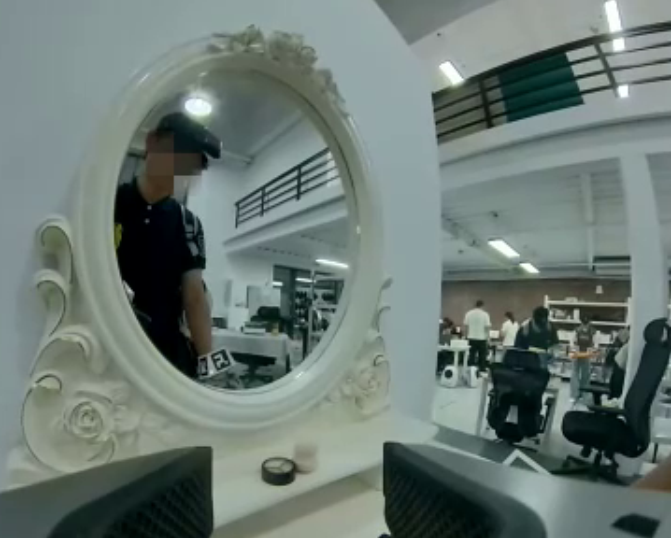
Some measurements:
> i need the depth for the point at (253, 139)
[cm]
49 centimetres
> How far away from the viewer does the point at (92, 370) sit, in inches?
10 inches
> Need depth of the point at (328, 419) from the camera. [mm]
506 millimetres
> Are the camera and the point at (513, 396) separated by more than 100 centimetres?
yes
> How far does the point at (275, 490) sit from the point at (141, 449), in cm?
19 centimetres
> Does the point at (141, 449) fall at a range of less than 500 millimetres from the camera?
yes
